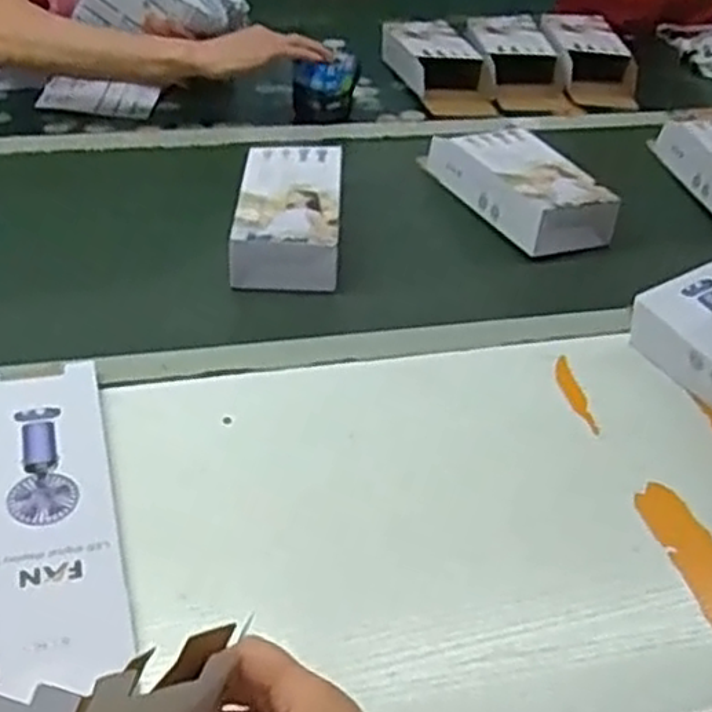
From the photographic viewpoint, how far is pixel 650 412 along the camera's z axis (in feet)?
2.284

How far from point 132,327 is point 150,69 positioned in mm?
298

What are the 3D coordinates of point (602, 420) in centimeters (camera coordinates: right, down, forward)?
(19.1, 5.0, 69.3)

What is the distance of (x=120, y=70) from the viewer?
1029mm

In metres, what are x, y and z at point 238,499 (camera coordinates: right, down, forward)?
(-0.082, 0.100, 0.628)

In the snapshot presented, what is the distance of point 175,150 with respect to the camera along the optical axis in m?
1.010

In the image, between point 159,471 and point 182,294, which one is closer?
point 159,471

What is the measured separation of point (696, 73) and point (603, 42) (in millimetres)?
173

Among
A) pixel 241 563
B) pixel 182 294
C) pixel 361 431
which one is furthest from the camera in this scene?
pixel 182 294

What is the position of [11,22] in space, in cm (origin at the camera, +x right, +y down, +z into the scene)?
(-36.6, -35.4, 97.4)

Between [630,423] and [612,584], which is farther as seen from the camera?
[630,423]

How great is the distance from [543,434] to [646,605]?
162 mm

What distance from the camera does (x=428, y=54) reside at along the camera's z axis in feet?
3.798

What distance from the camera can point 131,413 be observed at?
26.64 inches

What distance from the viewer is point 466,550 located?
61.3 centimetres

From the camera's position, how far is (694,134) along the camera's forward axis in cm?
99.3

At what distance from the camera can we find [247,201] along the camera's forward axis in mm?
831

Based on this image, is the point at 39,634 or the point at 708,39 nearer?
the point at 39,634

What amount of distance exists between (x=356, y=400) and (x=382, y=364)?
47 millimetres

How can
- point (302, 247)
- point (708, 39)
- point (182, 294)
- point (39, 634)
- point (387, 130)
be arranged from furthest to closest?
point (708, 39)
point (387, 130)
point (182, 294)
point (302, 247)
point (39, 634)

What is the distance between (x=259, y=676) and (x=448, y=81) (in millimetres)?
924

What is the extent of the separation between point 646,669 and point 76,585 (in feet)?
1.155

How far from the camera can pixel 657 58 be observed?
1.360 m
